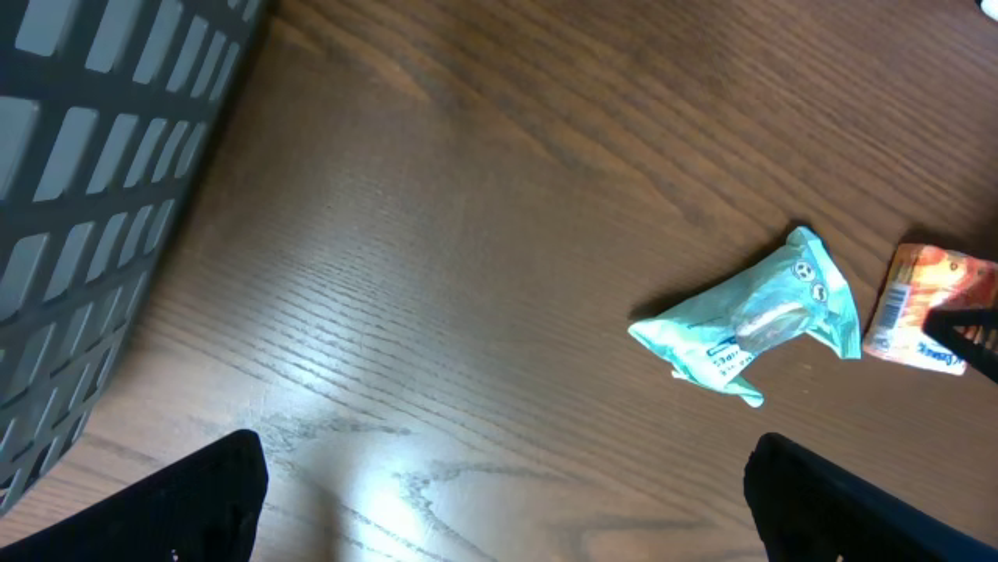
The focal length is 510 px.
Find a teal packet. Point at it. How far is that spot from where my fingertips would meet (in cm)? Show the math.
Where the fingertips would meet: at (497, 461), depth ≈ 9.5 cm
Teal packet: at (757, 319), depth ≈ 28.1 cm
Forward = object depth - fingertip depth = 28.1 - 9.5 = 18.6 cm
Right of the fingertips ≈ 14.3 cm
Down from the fingertips ≈ -1.3 cm
Straight-line distance = sqrt(forward^2 + right^2 + down^2) = sqrt(18.6^2 + 14.3^2 + (-1.3)^2) = 23.5 cm
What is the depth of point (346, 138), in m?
0.272
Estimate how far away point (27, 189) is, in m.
0.143
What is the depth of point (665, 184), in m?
0.300
